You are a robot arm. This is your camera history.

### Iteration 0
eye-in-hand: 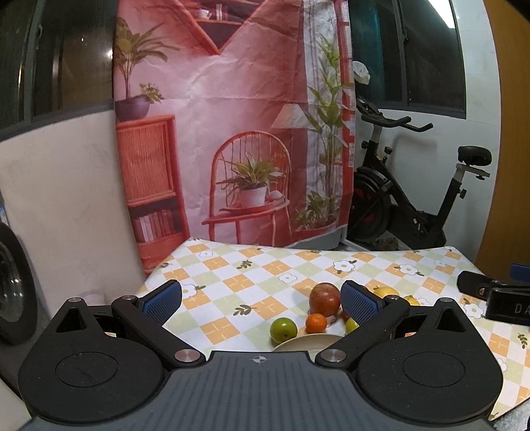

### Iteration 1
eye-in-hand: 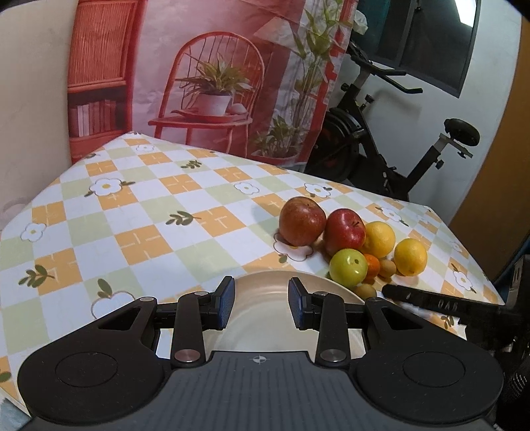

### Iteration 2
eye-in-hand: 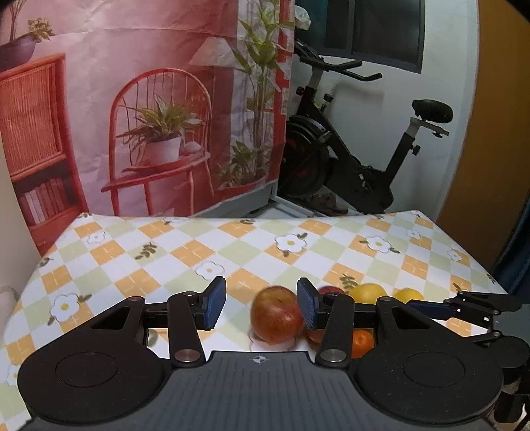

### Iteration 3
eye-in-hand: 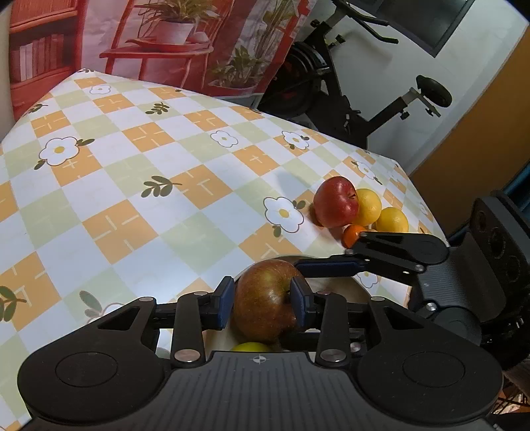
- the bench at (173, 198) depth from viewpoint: 0.25 meters
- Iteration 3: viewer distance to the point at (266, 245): 0.26 meters
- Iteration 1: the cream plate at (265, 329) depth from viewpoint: 0.21 meters
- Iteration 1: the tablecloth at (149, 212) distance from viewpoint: 0.31 meters
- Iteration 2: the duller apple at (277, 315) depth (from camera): 0.24 meters
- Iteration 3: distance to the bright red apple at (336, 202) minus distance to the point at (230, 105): -0.14 meters
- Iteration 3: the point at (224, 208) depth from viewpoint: 0.27 meters
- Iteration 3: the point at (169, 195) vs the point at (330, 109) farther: the point at (330, 109)
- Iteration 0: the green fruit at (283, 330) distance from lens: 0.36 meters
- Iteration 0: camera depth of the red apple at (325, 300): 0.41 meters
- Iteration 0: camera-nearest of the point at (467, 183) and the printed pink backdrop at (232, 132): the printed pink backdrop at (232, 132)
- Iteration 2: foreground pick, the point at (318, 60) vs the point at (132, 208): the point at (132, 208)
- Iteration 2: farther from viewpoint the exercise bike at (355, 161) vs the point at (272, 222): the exercise bike at (355, 161)
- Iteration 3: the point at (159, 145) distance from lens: 0.29 meters
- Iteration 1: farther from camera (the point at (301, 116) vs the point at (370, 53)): the point at (370, 53)
